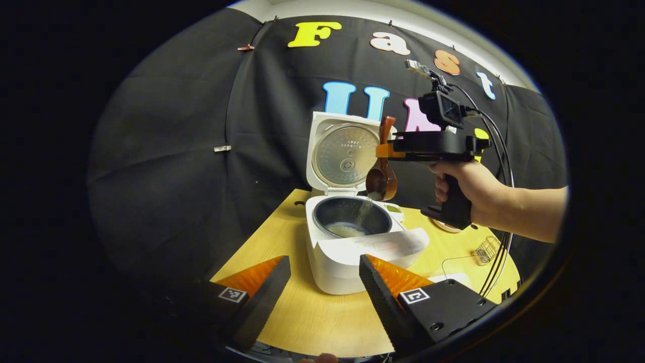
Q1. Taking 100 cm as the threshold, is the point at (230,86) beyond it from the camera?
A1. Nope.

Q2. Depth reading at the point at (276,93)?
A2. It's roughly 67.8 cm from the lens.

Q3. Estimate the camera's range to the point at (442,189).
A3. 18.1 cm from the camera.

